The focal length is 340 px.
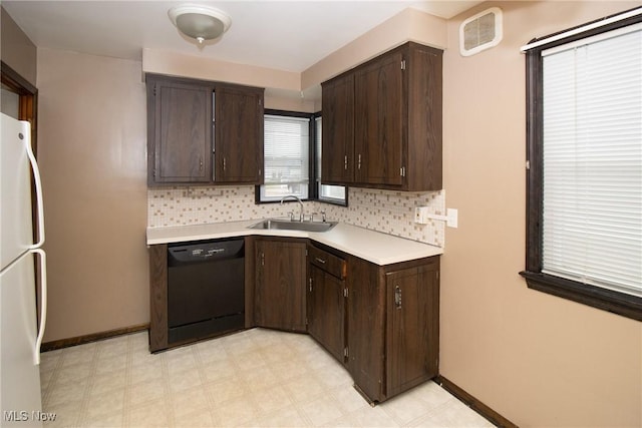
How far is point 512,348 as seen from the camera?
6.20 ft

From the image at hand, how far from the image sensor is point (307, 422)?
1.99 metres

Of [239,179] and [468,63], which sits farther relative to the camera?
[239,179]

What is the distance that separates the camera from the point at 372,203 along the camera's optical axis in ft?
9.97

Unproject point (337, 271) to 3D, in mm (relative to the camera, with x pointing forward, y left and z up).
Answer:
(2486, -121, -417)

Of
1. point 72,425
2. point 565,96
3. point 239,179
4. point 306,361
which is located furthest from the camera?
point 239,179

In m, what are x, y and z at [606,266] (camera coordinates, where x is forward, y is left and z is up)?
(1.53, -1.28, -0.23)

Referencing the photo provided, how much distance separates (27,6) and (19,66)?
46cm

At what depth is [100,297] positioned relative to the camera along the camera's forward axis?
3.02 meters

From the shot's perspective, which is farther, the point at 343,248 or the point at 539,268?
the point at 343,248

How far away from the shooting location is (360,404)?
2143mm

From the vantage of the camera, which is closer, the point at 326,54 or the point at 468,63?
the point at 468,63

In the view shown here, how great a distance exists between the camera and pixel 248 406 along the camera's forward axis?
2.12m

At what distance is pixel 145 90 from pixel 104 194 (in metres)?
0.99

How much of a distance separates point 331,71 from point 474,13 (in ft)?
3.80

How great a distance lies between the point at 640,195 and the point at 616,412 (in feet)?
3.10

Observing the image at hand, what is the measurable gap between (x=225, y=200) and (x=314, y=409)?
2.17 metres

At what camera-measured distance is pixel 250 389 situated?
229 cm

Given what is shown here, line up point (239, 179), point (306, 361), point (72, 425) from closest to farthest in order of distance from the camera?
1. point (72, 425)
2. point (306, 361)
3. point (239, 179)

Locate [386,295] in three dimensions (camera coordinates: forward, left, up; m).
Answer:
(2.06, -0.40, -0.49)

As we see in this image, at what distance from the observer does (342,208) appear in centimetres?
352

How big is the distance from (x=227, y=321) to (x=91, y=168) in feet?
5.75

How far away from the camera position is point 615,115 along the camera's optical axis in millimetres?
1463
